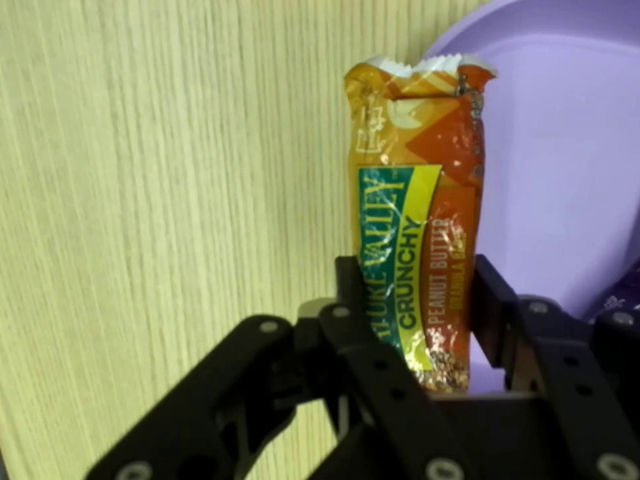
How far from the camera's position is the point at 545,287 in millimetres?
231

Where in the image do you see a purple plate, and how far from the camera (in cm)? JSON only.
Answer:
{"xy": [559, 139], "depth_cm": 20.9}

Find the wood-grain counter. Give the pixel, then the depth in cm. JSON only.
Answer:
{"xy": [159, 199], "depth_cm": 23.0}

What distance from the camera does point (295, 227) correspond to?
0.756 feet

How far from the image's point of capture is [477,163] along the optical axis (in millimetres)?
140

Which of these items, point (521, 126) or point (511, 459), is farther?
point (521, 126)

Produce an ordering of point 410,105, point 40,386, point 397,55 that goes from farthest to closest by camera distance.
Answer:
1. point 40,386
2. point 397,55
3. point 410,105

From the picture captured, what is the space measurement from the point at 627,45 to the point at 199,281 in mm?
214

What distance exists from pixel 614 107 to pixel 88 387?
29.2 centimetres

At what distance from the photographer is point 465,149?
0.137 metres

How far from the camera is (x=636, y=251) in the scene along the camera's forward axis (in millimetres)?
221

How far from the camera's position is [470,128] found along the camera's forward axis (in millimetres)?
137

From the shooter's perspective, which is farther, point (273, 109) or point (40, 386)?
point (40, 386)

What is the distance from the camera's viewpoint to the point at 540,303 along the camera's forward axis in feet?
0.413

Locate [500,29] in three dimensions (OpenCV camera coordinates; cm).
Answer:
(6.9, -8.1, 18.5)

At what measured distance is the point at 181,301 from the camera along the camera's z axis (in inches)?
9.71

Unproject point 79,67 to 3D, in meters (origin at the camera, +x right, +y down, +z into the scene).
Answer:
(-0.105, -0.075, 0.212)

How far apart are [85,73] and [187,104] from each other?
0.046m
